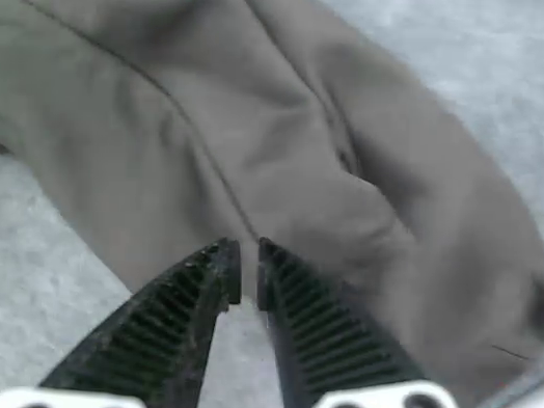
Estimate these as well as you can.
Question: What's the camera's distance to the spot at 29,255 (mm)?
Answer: approx. 206 mm

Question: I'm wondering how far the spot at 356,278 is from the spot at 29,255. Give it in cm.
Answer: approx. 14.1 cm

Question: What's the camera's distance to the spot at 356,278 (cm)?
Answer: approx. 19.8 cm

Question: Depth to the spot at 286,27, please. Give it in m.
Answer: approx. 0.169 m

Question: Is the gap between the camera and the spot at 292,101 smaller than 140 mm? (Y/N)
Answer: N

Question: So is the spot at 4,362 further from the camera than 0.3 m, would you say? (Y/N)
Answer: N

